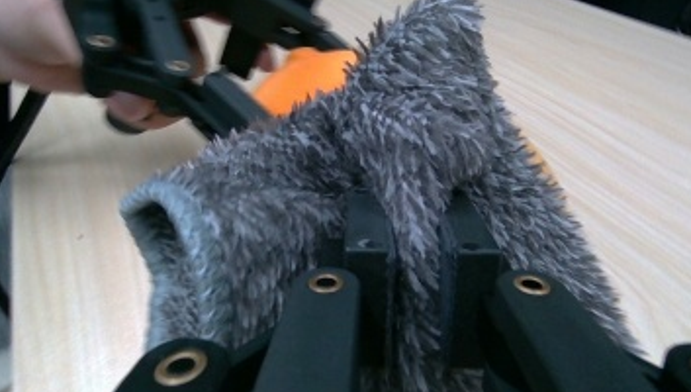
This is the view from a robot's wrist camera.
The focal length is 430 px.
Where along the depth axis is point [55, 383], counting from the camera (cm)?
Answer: Its depth is about 17.9 cm.
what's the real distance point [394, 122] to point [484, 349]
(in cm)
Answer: Just about 4.5 cm.
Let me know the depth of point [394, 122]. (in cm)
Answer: The camera is 8.4 cm from point [394, 122].
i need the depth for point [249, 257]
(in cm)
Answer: Looks like 8.6 cm.
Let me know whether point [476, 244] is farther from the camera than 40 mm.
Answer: Yes.
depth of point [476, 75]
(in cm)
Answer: Roughly 9.2 cm.
